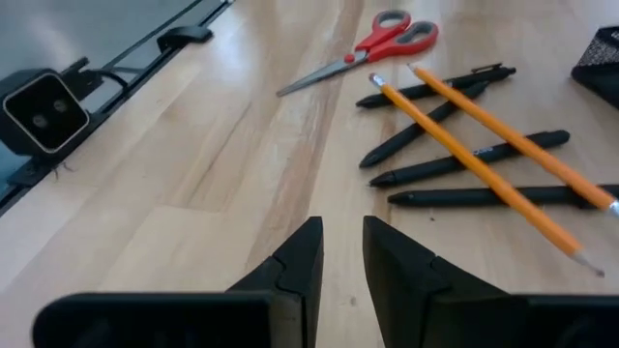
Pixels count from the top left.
**How far across, left or right, is the red-handled scissors from the jaws, in centimeters? No need to be exact. Positive means right.**
+7

**How much further along its pointing direction must the tool tip go to reach the level of the red-handled scissors, in centimeters? No need to be exact.**
24

**Quick one: in the hand's frame, is the red-handled scissors up or down from the tool line, and how far, in centimeters? No need to be exact. Count up as positive.**
+7

